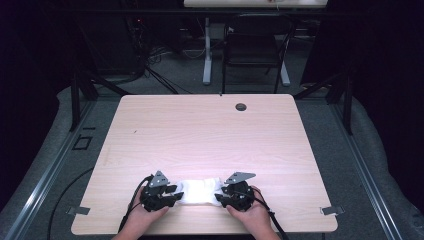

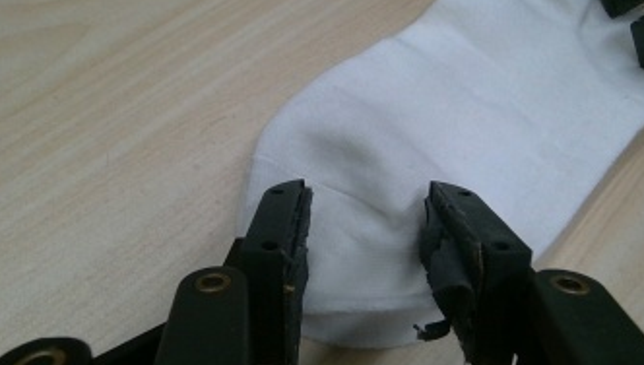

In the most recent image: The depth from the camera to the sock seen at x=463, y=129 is 124 mm.
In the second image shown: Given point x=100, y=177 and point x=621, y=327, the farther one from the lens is point x=100, y=177.
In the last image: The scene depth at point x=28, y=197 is 116 mm.
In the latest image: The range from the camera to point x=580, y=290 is 65 mm.
